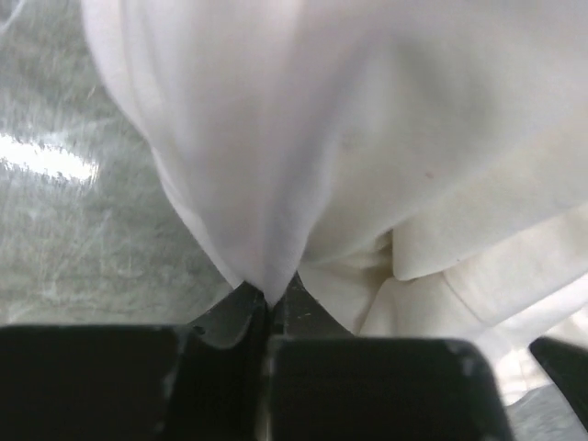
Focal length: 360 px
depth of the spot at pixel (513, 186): 10.8 cm
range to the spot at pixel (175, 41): 11.5 cm
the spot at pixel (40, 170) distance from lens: 12.3 cm
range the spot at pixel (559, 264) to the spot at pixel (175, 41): 14.5 cm
